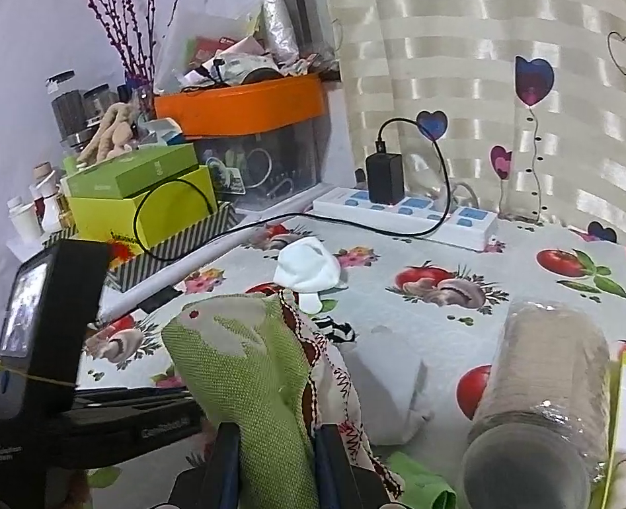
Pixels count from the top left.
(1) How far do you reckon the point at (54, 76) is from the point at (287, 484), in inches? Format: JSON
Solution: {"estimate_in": 43.7}
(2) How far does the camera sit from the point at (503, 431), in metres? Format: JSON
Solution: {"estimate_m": 0.172}
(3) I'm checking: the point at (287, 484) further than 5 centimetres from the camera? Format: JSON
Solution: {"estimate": true}
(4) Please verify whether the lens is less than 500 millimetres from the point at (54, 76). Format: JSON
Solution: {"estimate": false}
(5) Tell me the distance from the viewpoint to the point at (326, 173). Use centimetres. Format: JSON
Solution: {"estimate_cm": 76.8}
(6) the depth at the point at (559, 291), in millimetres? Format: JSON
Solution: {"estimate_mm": 375}
